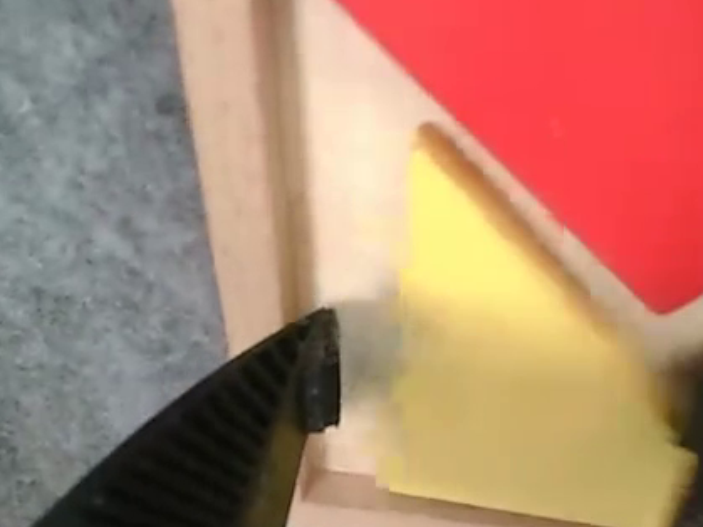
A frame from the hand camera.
Input: What's nearer the camera in this picture, the large red triangle at column 626, row 66 or the point at column 539, row 472? Use a full sentence.
Output: Of the large red triangle at column 626, row 66 and the point at column 539, row 472, the one in front from the camera's view is the large red triangle at column 626, row 66.
Input: Not the pixel distance, the real one: how far is the point at column 609, row 52 from the large red triangle at column 626, row 66? Use a full sentence.
Output: Measured in 3D, the distance from the point at column 609, row 52 to the large red triangle at column 626, row 66 is 0.1 in.
Input: Distance of the point at column 306, row 141 from the lens? Use a full sentence.
Output: The distance from the camera to the point at column 306, row 141 comes out to 4.4 in.
Input: Depth comparison between the point at column 581, row 378 and the point at column 700, row 54: which is farther? Use a full sentence.
Output: Of the pair the point at column 581, row 378 and the point at column 700, row 54, the one farther out is the point at column 581, row 378.
Input: Please tell me the depth of the point at column 596, row 222 as seen from the camera. Use a full sentence.
Output: By my estimate, the point at column 596, row 222 is 4.2 in from the camera.
